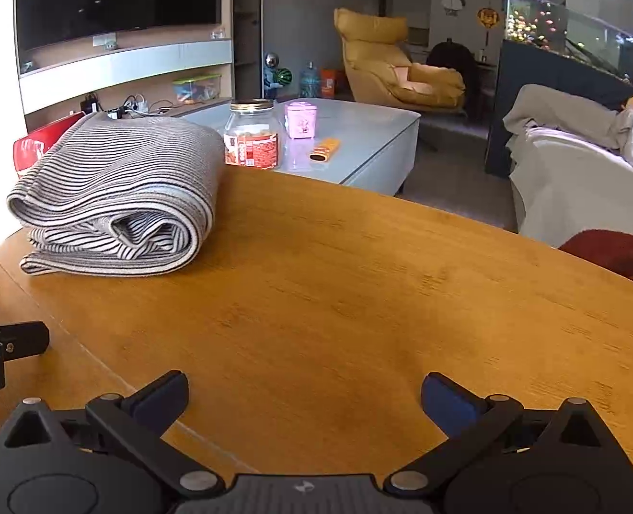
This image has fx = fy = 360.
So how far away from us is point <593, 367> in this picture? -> 0.158 m
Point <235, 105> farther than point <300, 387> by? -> 0.503 m
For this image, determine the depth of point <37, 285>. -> 0.208 m
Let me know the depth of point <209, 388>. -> 0.149 m
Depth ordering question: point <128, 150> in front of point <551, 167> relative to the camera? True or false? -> true
